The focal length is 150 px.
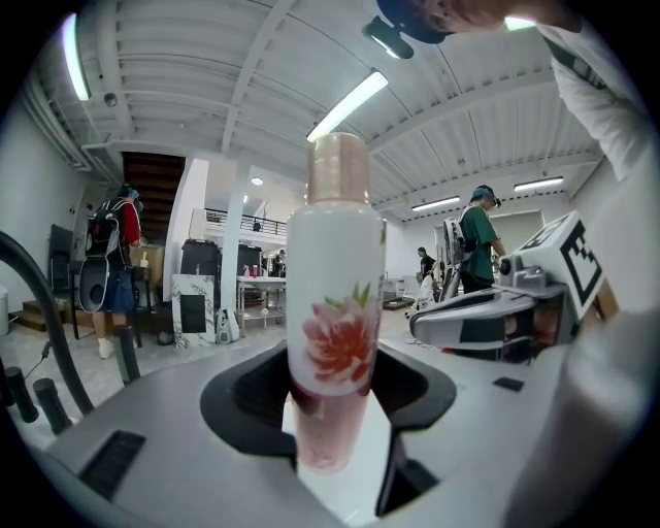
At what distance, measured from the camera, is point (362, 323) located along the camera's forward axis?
6.1cm

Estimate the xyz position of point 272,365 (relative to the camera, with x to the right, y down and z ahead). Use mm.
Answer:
(-29, 51, 68)

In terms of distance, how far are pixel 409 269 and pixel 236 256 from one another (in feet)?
17.065

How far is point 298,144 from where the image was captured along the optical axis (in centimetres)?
215.9

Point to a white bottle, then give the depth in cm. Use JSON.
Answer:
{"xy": [333, 320], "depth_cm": 5.9}

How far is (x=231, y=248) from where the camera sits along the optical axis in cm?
203.4

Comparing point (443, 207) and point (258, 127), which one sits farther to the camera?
point (443, 207)

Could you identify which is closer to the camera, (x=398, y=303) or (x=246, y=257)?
(x=246, y=257)

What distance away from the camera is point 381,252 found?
0.064 metres

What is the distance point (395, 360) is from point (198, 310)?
2068mm

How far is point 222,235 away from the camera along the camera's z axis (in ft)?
22.225

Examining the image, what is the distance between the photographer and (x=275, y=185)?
21.467ft

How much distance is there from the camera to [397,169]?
264.2 centimetres

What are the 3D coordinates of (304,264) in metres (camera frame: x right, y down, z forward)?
(-0.010, 0.000, 0.061)

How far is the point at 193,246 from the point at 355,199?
2.817m

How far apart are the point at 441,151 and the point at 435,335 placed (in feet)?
10.707

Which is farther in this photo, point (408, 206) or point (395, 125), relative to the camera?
point (408, 206)

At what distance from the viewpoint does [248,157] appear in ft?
7.099
